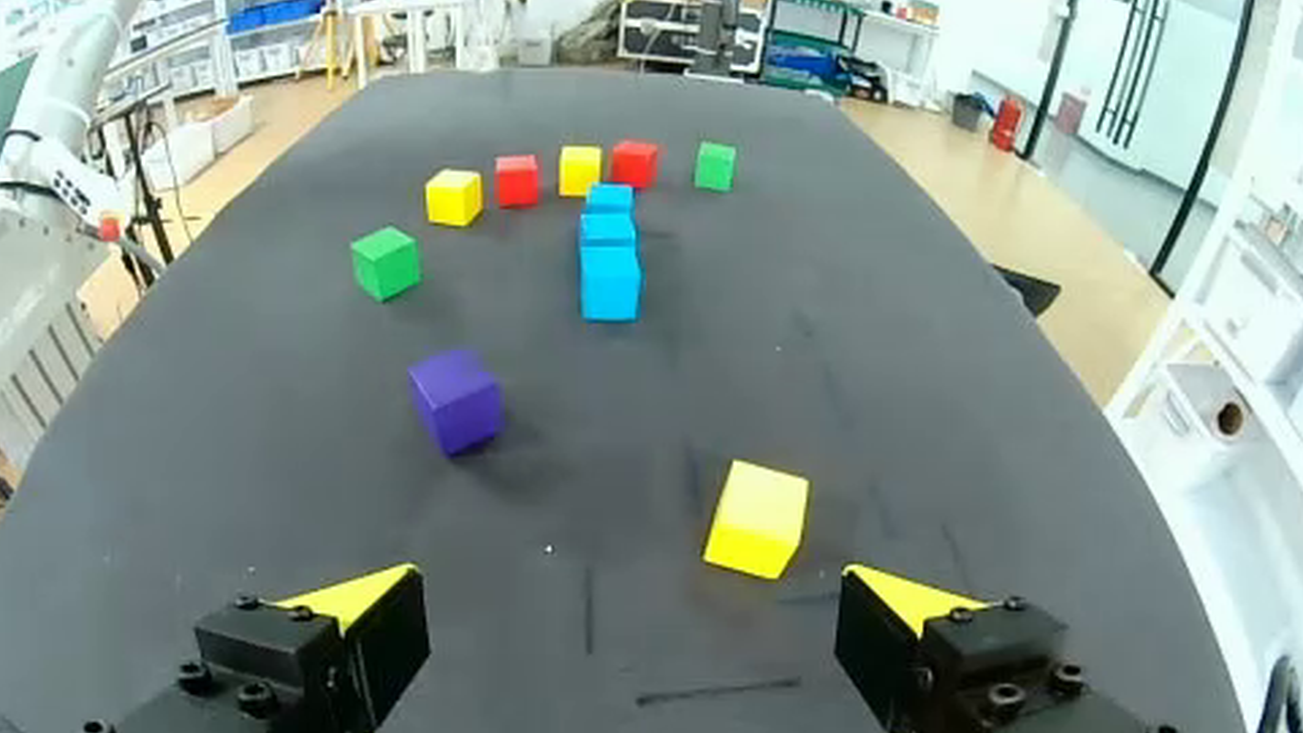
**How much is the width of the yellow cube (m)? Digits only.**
0.032

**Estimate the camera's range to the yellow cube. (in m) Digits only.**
0.195

